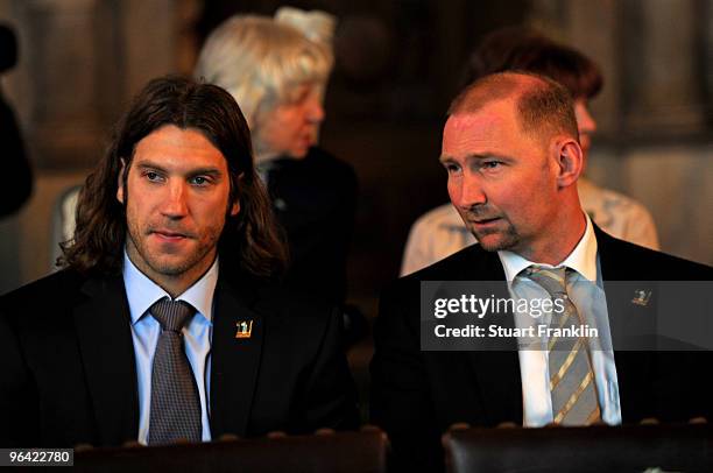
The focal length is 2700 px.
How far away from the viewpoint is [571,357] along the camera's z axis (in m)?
6.24

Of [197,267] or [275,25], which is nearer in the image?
[197,267]

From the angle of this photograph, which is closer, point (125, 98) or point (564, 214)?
point (564, 214)

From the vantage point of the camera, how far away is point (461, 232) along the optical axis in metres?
9.04

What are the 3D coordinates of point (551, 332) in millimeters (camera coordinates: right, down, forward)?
(454, 224, 6285)

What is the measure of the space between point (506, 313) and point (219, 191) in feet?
2.42

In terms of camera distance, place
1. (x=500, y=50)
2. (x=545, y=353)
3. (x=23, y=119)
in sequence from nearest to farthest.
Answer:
(x=545, y=353) < (x=500, y=50) < (x=23, y=119)

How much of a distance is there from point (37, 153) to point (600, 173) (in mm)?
3091

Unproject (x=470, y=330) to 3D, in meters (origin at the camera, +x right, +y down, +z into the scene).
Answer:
(0.27, 0.22, 6.44)

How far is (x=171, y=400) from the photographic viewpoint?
19.6 ft

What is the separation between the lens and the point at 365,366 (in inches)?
545

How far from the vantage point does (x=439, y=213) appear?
9352 millimetres

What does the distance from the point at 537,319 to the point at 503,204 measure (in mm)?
285

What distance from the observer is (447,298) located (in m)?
6.62

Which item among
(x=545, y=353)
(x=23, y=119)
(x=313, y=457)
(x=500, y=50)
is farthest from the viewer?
(x=23, y=119)

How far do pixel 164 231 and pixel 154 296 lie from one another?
191 mm

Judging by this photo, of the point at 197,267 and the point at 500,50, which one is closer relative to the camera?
the point at 197,267

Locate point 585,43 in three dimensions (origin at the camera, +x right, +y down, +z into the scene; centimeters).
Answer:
(125, -105, 1473)

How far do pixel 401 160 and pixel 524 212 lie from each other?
30.7 feet

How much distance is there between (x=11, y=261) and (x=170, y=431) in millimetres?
8067

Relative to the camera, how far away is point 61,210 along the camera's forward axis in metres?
9.00

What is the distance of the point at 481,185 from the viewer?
6285mm

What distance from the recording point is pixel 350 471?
14.8 ft
